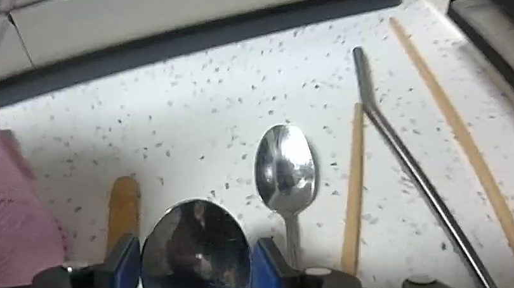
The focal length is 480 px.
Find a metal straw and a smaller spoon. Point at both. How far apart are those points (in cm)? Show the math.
Metal straw: pixel (414, 173), depth ≈ 22.9 cm
Smaller spoon: pixel (285, 166), depth ≈ 23.3 cm
Offset in the image plane ≈ 7.0 cm
Depth offset = 23.3 − 22.9 = 0.4 cm
Straight-line distance = √(offset in the image plane² + depth offset²) = √(7.0² + 0.4²) = 7.0 cm
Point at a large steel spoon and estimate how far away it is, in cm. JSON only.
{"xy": [196, 247], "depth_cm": 14.1}
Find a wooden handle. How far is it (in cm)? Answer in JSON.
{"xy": [122, 209], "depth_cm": 23.5}
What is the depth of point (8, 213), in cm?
16.0
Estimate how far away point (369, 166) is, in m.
0.24
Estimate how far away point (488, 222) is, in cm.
20.8
